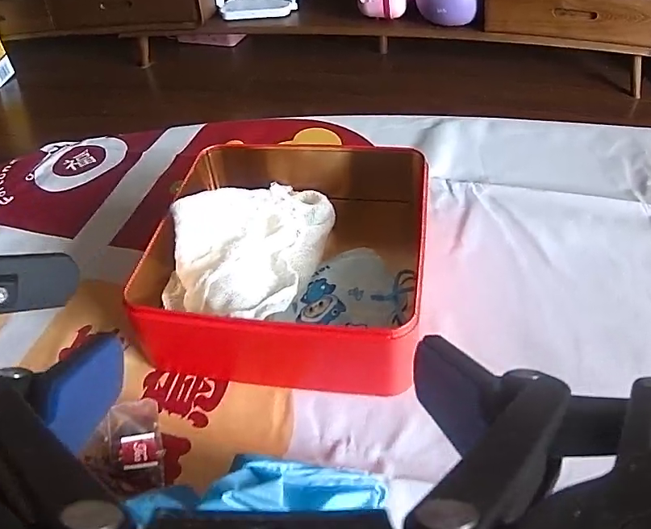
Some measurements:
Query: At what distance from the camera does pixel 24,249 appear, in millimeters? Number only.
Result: 486
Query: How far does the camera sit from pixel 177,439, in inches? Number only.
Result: 13.5
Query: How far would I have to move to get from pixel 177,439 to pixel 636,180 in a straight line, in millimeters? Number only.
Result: 433
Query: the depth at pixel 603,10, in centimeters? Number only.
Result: 134.3
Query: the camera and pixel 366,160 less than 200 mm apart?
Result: No
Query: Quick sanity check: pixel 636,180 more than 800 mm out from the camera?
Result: No
